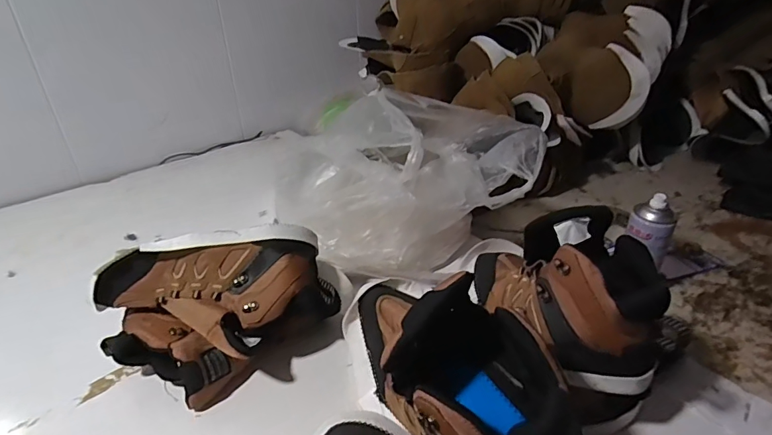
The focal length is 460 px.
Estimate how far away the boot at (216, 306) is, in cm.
56.6
